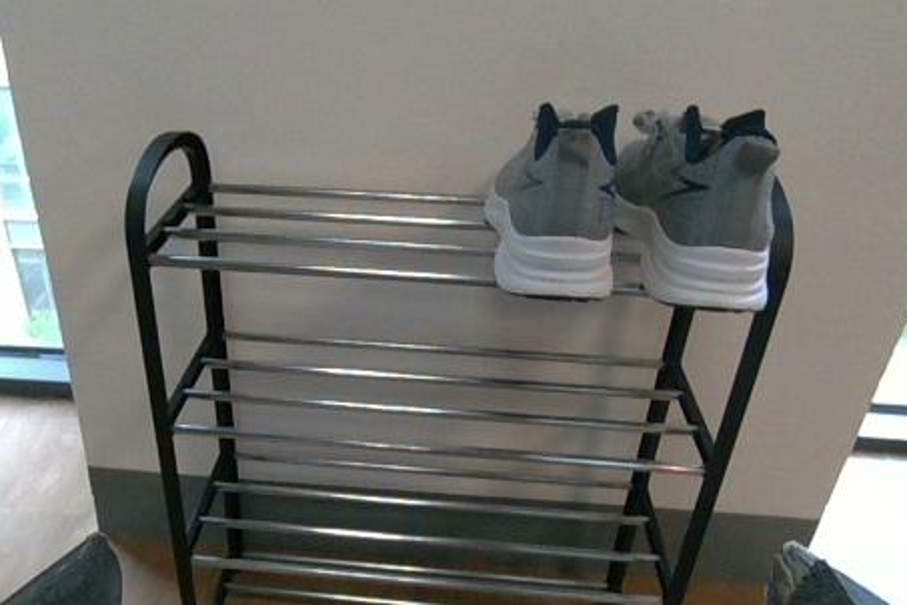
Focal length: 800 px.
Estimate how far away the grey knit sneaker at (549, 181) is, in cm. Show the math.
Real size ≈ 13.1 cm
Opposite edges: (546, 295), (552, 108)
Size in pixels = sqrt((552 - 546)^2 + (295 - 108)^2) = 187 px
Depth = focal length * real size / size in pixels = 800 * 13.1 / 187 = 56.0 cm
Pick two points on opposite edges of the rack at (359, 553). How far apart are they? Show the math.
Real size ≈ 49.7 cm
Opposite edges: (151, 406), (730, 455)
Size in pixels = sqrt((730 - 151)^2 + (455 - 406)^2) = 581 px
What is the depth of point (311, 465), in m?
0.976
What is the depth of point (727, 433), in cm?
64.0
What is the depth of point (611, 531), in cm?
98.5
